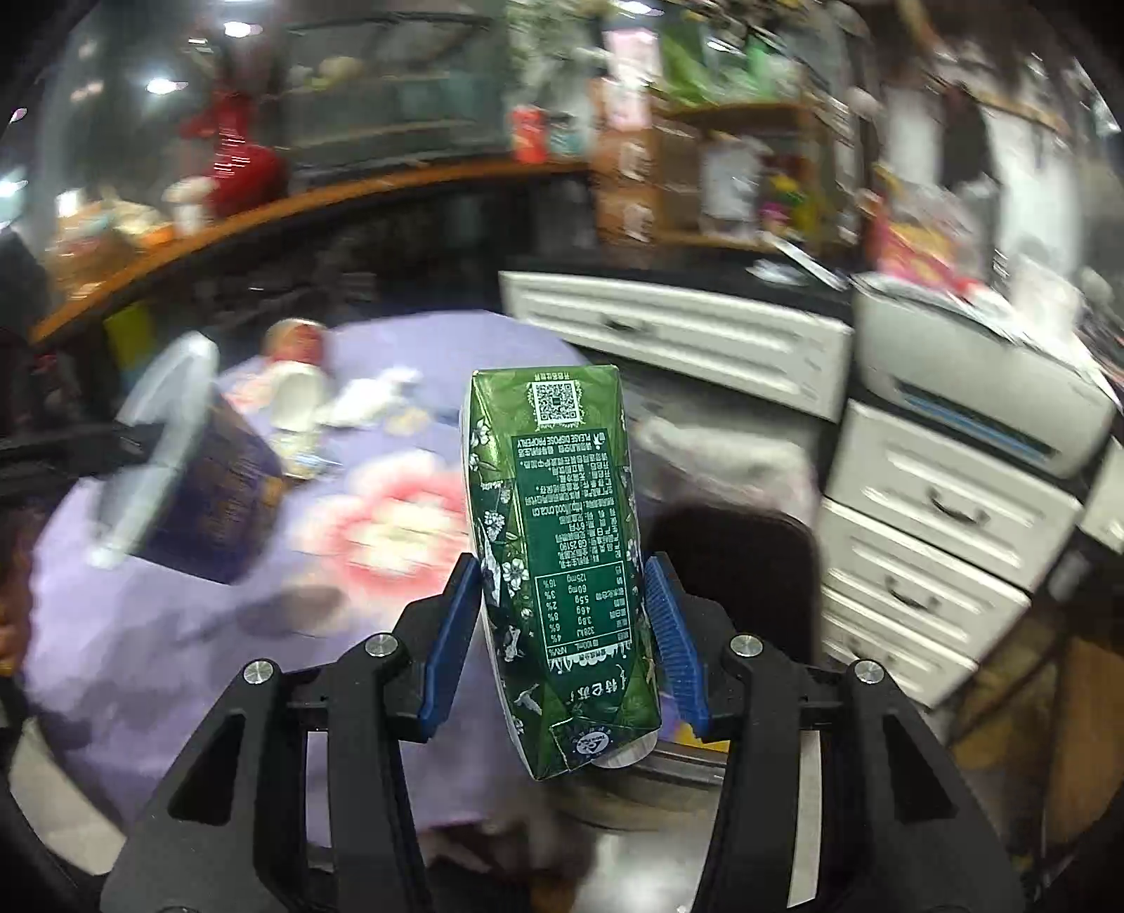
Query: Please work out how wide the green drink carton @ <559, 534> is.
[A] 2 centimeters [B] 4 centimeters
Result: B
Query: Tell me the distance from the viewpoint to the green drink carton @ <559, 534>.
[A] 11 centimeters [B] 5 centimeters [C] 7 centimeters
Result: A
